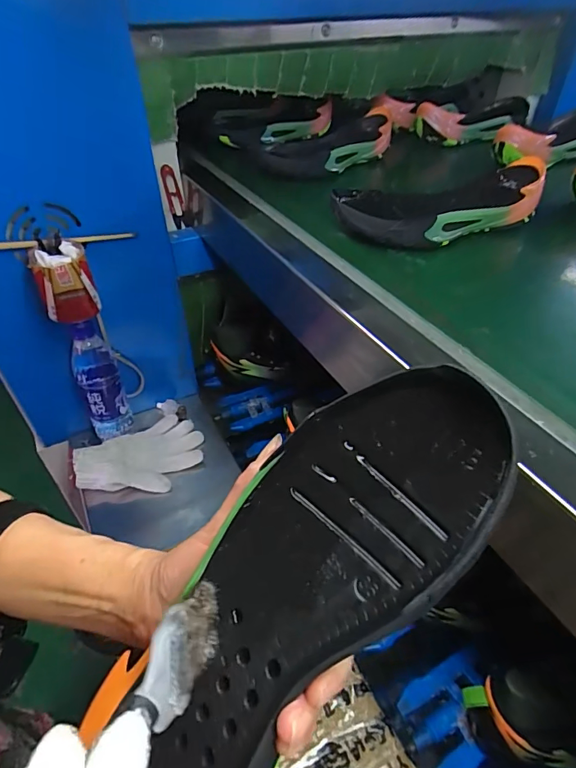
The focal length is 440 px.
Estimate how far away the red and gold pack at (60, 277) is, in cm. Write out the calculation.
Endpoints: (61, 240), (87, 320)
Physical size ≈ 10.9 cm
Apparent size = √((87 - 61)² + (320 - 240)²) = 84 px
Depth = focal length · physical size / apparent size = 440 · 10.9 / 84 = 57.1 cm
